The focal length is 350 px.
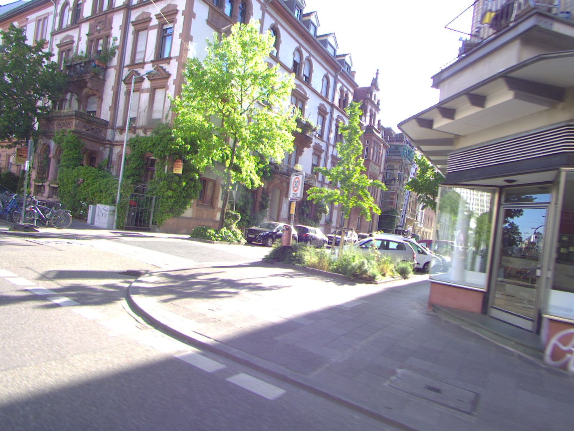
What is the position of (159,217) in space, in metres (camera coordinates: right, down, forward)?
(-6.57, 0.11, 18.68)

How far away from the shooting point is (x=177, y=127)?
669 inches

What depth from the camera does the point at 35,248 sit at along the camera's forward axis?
9683 mm

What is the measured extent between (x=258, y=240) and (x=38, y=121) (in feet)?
51.3

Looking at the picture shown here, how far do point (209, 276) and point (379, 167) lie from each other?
36.1 meters

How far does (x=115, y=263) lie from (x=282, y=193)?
19740mm

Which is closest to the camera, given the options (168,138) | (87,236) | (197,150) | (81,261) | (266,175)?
(81,261)

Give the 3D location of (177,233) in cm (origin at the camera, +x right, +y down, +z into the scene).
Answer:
(-598, 99, 1978)

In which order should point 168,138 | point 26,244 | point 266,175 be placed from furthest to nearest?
point 266,175, point 168,138, point 26,244

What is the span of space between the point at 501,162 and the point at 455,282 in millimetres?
2646

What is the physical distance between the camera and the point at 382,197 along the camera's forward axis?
5243 centimetres

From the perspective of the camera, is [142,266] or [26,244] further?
[26,244]

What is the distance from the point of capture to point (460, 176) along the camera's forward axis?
6.87 metres

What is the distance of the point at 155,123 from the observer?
2088cm

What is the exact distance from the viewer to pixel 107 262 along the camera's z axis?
355 inches

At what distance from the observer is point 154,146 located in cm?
1900

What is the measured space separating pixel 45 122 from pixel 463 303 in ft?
83.1

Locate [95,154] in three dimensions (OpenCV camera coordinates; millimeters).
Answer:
(-11618, -3522, 22350)

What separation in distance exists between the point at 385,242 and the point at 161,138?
40.8 ft

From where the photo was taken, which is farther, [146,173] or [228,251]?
[146,173]

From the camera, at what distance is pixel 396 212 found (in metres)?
52.9

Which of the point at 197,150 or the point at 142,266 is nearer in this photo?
the point at 142,266

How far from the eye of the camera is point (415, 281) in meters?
13.0
